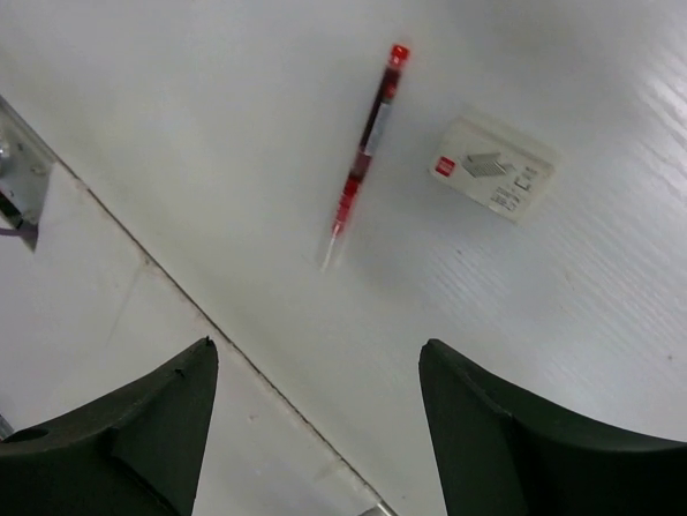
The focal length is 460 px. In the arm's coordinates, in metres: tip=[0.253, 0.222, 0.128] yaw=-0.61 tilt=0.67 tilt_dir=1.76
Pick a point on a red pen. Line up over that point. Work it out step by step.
Red pen: at (399, 54)
Spot straight below the gripper: (440, 235)
Error right in the image ≈ -0.030 m
Error up in the image ≈ 0.095 m
Image right, in the arm's axes = (cos(yaw), sin(yaw)) = (cos(-0.61), sin(-0.61)) = (0.820, -0.573)
Image up, in the arm's axes = (-sin(yaw), cos(yaw)) = (0.573, 0.820)
Move = error right × image right + error up × image up = -0.030 × (0.820, -0.573) + 0.095 × (0.573, 0.820) = (0.030, 0.095) m
Goal = tip + move = (0.253, 0.222) + (0.030, 0.095) = (0.283, 0.317) m
Length of the move = √(0.030² + 0.095²) = 0.100 m
Lined up before the move (within 0.02 m)? 0.100 ≥ 0.02, so no
